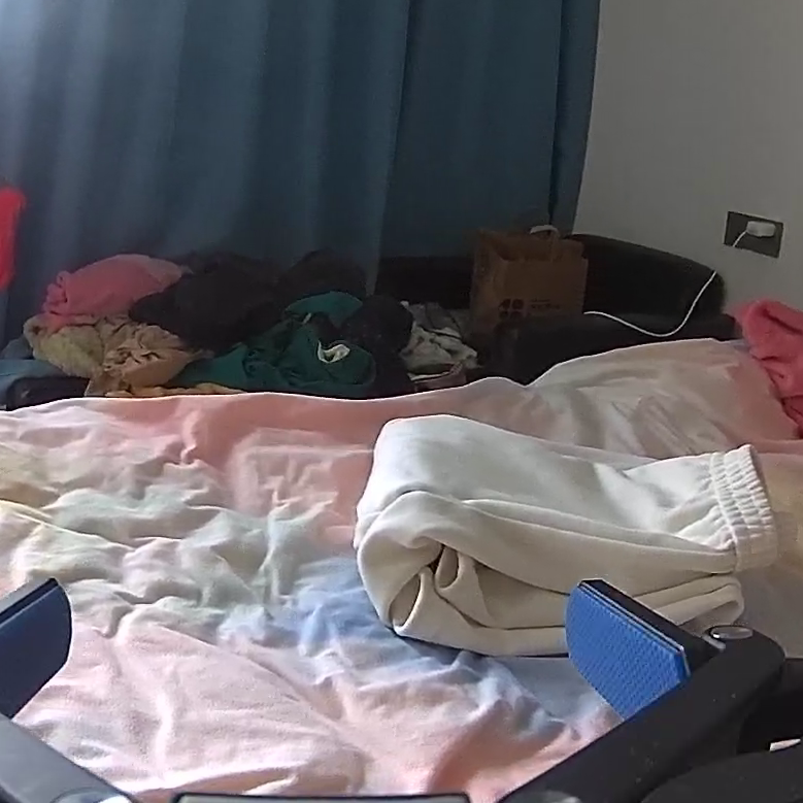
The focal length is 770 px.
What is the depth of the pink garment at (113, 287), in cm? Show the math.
Physical span ~ 32.5 cm
Endpoints: (41, 311), (180, 266)
Span in pixels = sqrt((180 - 41)**2 + (311 - 266)**2) = 146 px
Distance from the camera = focal length * physical span / span in pixels = 770 * 32.5 / 146 = 171.4 cm
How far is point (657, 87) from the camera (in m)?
1.904
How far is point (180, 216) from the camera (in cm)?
182.2
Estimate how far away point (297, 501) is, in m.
0.715
